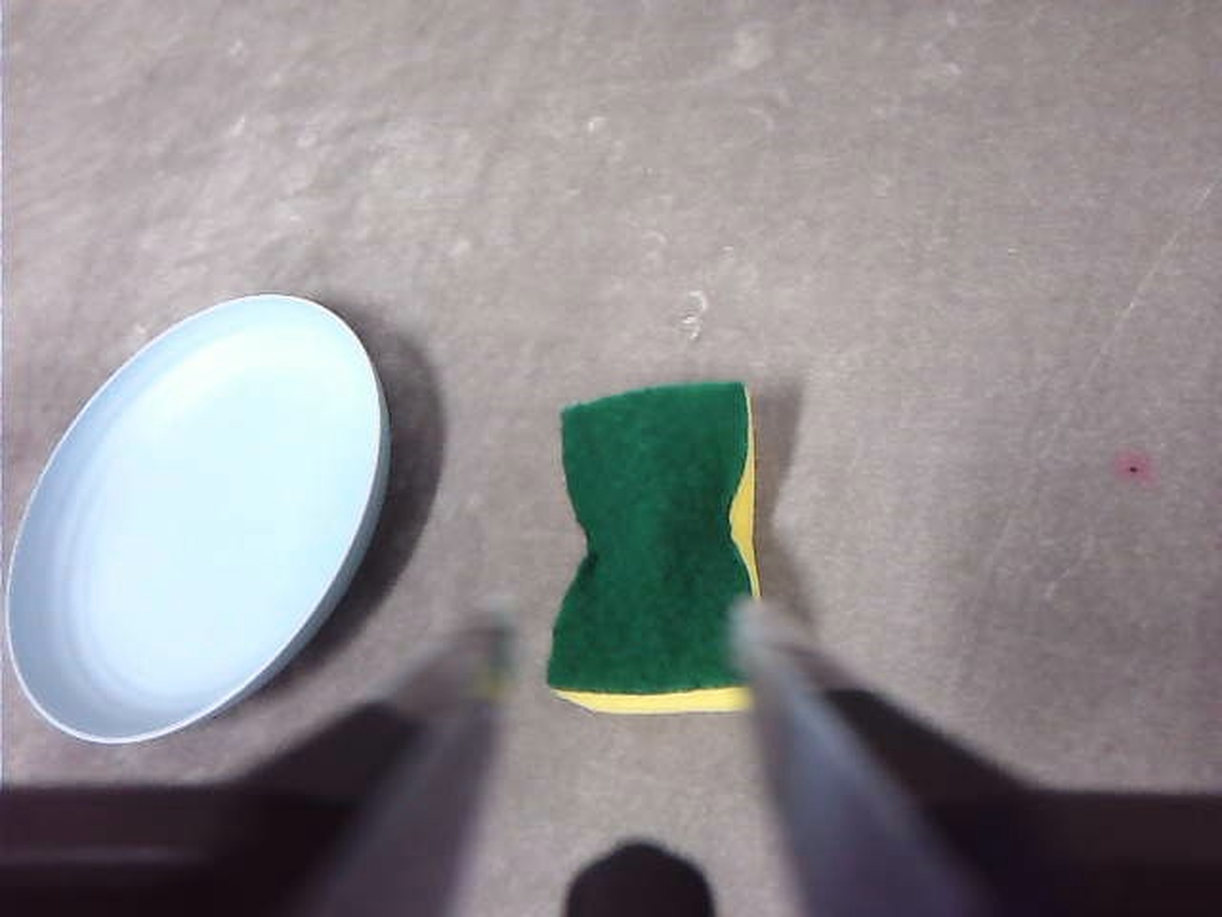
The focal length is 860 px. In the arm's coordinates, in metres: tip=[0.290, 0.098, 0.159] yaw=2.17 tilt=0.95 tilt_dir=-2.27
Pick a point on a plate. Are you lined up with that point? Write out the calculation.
Plate: at (201, 514)
Going straight down, the gripper lands at: (795, 787)
Error right in the picture ≈ -0.255 m
Error up in the picture ≈ 0.125 m
Picture right, in the arm's axes = (cos(yaw), sin(yaw)) = (cos(2.17), sin(2.17)) = (-0.564, 0.826)
Picture up, in the arm's axes = (-sin(yaw), cos(yaw)) = (-0.826, -0.564)
Move = error right × picture right + error up × picture up = -0.255 × (-0.564, 0.826) + 0.125 × (-0.826, -0.564) = (0.041, -0.281) m
Goal = tip + move = (0.290, 0.098) + (0.041, -0.281) = (0.331, -0.183) m
Distance to move = √(0.041² + (-0.281)²) = 0.284 m
Lined up (within 0.02 m)? 0.284 ≥ 0.02, so no
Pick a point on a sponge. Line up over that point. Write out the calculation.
Sponge: at (659, 459)
Going straight down, the gripper lands at: (795, 787)
Error right in the picture ≈ -0.029 m
Error up in the picture ≈ 0.095 m
Picture right, in the arm's axes = (cos(yaw), sin(yaw)) = (cos(2.17), sin(2.17)) = (-0.564, 0.826)
Picture up, in the arm's axes = (-sin(yaw), cos(yaw)) = (-0.826, -0.564)
Move = error right × picture right + error up × picture up = -0.029 × (-0.564, 0.826) + 0.095 × (-0.826, -0.564) = (-0.062, -0.078) m
Goal = tip + move = (0.290, 0.098) + (-0.062, -0.078) = (0.228, 0.020) m
Distance to move = √((-0.062)² + (-0.078)²) = 0.100 m
Lined up already (within 0.02 m)? 0.100 ≥ 0.02, so no
